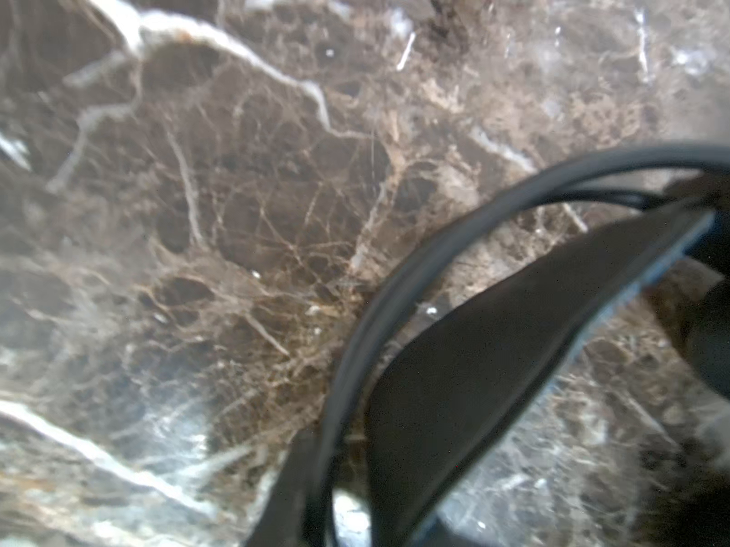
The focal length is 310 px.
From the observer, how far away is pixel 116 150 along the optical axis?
8.3 centimetres

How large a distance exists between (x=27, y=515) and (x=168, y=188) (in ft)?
0.311

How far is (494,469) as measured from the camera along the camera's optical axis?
113 mm

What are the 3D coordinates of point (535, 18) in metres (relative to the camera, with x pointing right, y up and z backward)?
(0.059, 0.084, -0.111)

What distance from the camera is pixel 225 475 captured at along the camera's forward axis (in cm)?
9.2

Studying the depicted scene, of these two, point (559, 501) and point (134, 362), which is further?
point (559, 501)

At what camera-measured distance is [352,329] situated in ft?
0.326

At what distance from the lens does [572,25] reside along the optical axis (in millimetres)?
115

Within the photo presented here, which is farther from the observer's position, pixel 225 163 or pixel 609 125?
pixel 609 125

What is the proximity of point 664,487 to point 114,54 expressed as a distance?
0.783ft

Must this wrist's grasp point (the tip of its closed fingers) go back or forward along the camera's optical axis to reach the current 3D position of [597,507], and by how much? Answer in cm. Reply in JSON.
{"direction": "forward", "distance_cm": 2.9}

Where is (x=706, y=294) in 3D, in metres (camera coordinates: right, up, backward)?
(0.136, -0.008, -0.131)

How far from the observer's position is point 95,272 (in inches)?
3.24

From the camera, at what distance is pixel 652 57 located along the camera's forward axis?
123 mm

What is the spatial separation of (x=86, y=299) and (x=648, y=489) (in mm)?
209

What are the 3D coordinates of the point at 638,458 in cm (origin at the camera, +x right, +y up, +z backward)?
(10.6, -6.7, -12.7)

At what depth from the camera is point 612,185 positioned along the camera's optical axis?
0.120 metres

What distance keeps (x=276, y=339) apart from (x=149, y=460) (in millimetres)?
49

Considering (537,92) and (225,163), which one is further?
(537,92)

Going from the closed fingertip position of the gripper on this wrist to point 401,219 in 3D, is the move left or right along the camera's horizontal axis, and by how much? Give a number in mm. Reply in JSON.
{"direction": "right", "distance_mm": 18}

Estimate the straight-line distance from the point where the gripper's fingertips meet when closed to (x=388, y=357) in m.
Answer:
0.030

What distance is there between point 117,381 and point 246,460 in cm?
4.4

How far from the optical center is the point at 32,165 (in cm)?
7.8

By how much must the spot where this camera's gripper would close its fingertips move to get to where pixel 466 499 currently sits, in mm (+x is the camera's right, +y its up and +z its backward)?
(42, -24, -17)

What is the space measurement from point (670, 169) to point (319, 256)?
0.137 meters
